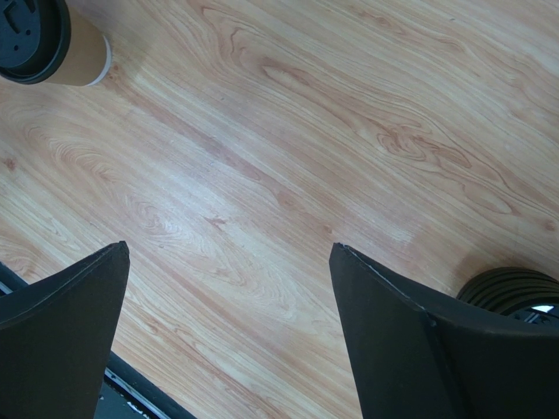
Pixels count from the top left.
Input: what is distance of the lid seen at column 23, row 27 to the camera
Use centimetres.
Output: Roughly 30.6 cm
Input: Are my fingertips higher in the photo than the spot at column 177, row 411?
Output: Yes
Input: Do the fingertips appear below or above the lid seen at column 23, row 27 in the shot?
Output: Below
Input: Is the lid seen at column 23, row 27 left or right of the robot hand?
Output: Left
